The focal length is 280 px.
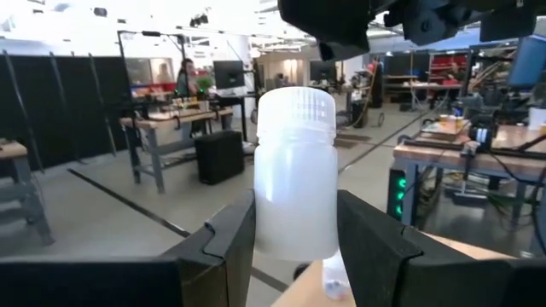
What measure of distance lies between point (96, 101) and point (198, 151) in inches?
64.97

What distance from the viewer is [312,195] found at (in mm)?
96

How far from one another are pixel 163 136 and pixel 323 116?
3836mm

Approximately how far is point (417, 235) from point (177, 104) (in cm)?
349.8

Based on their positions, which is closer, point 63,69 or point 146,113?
point 146,113

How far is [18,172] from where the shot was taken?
207.9 centimetres

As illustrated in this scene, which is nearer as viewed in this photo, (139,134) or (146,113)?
(146,113)

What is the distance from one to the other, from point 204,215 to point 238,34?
3.696m

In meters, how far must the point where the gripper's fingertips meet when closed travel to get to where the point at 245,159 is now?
4.180

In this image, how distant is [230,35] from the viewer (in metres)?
4.974

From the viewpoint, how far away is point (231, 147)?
3565 millimetres

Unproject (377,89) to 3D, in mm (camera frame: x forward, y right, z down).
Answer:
(5954, 2219, -1423)

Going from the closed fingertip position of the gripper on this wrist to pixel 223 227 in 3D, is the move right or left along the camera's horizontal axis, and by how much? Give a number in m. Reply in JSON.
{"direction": "left", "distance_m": 0.024}

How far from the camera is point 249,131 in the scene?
4.957 metres

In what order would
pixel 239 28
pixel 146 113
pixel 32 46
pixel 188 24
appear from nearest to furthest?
1. pixel 146 113
2. pixel 32 46
3. pixel 188 24
4. pixel 239 28

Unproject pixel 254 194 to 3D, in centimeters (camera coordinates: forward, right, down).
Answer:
(10.0, -0.7, 1.4)

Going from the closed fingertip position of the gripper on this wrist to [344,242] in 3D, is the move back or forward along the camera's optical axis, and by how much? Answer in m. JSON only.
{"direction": "back", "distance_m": 0.018}

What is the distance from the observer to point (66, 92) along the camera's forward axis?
3.487 m

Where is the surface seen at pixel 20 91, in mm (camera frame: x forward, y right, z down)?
(3190, -2964, -748)

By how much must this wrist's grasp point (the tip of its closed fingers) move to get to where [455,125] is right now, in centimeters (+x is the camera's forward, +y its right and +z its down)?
(178.2, 124.1, -22.6)

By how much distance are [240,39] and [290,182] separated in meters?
5.469

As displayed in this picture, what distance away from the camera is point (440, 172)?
2459mm

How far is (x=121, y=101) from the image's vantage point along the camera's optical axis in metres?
3.589

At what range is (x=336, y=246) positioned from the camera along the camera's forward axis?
0.332 ft

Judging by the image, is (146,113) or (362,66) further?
(362,66)

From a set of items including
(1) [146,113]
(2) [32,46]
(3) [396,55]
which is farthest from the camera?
(3) [396,55]

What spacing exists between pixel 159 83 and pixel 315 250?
171.00 inches
